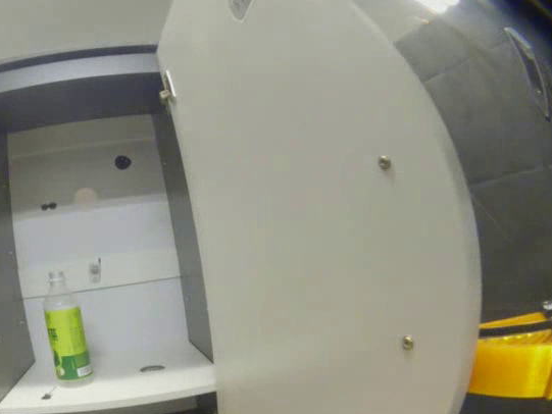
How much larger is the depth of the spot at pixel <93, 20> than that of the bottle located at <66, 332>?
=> 141.7cm.
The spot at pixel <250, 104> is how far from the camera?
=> 31.1cm.
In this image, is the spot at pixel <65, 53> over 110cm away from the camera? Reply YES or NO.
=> NO.
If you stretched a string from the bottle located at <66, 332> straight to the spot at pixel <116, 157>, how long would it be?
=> 49.9cm.
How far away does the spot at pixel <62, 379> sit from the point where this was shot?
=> 37.9cm.
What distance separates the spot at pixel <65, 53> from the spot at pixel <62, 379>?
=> 66.9cm.
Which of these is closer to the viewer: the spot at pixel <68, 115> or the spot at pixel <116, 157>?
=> The spot at pixel <68, 115>.
